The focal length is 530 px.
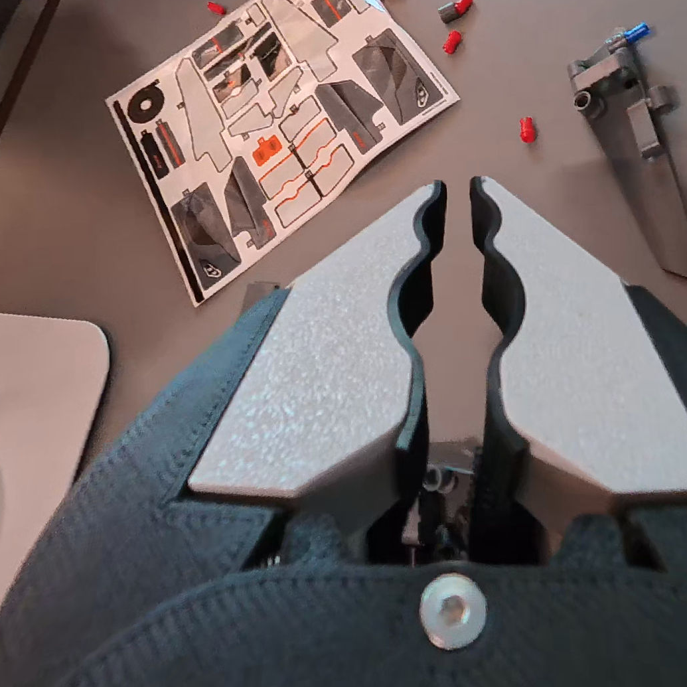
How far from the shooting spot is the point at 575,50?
190 millimetres

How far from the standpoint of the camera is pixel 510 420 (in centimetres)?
7.1

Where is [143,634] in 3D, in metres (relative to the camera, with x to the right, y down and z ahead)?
(-0.016, 0.025, 0.058)

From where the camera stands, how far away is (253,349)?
0.292 feet

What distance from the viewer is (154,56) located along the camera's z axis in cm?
35.0

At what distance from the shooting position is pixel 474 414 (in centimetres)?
19.3

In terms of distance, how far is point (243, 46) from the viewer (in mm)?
294

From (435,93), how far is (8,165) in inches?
12.74

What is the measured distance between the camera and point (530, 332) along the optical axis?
0.08 metres

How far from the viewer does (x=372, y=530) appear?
19.6 cm

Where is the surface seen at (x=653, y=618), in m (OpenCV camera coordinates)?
(0.029, 0.025, 0.049)

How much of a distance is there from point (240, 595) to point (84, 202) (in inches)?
13.51

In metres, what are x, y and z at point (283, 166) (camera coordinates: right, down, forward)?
(-0.028, -0.089, 0.263)

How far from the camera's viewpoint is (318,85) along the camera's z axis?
0.26 meters
